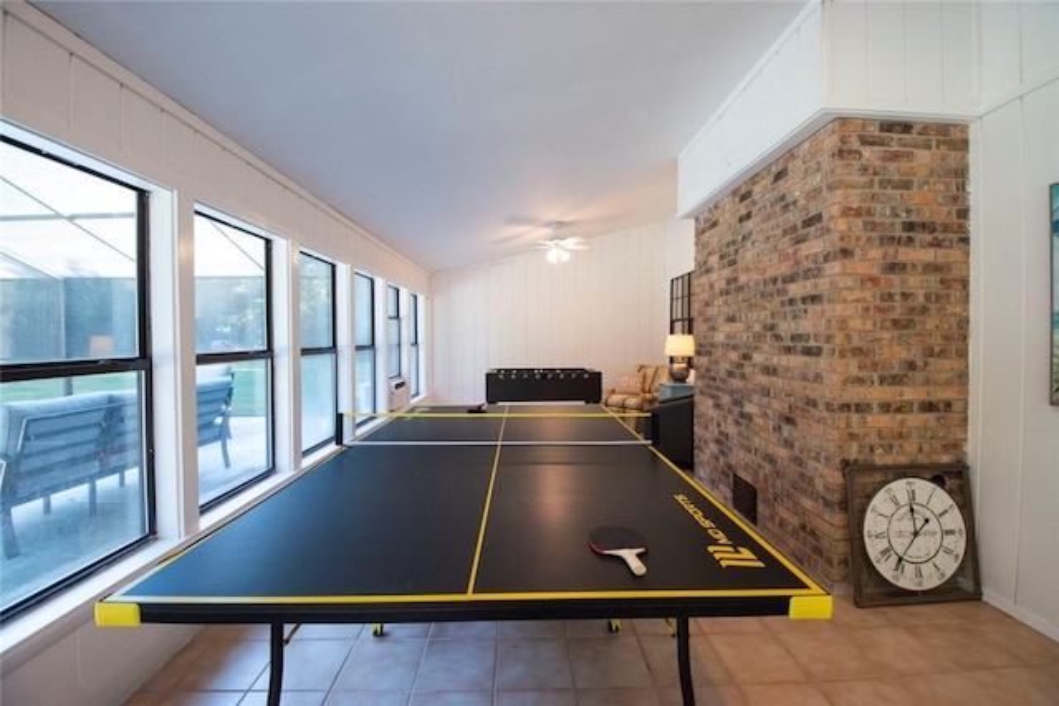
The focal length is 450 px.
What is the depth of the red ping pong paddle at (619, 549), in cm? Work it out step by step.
Endpoints: (589, 536), (647, 569)
Real span ≈ 18.2 cm
Span in pixels = √((647 - 589)² + (569 - 536)²) = 67 px
Depth = focal length × real span / span in pixels = 450 × 18.2 / 67 = 122.2 cm
